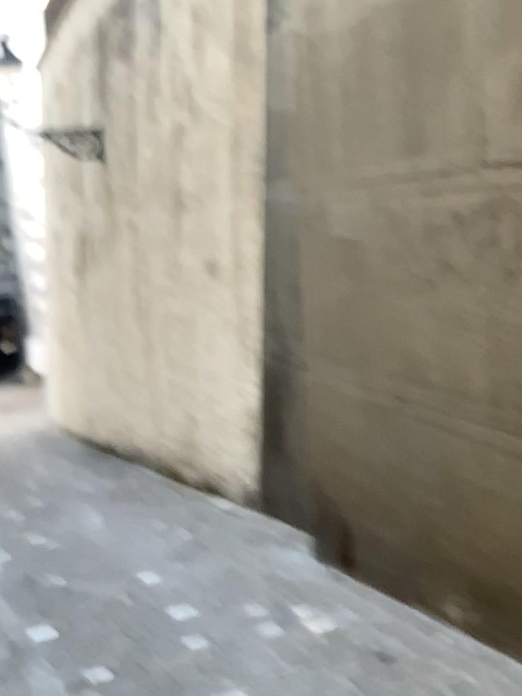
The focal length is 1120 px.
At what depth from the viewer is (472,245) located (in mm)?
4180

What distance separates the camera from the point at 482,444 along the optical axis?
426 centimetres

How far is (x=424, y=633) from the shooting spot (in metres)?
4.52

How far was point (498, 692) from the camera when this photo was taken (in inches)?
146

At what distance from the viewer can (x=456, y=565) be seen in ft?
15.1

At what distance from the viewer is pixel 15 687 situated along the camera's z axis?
4655 mm
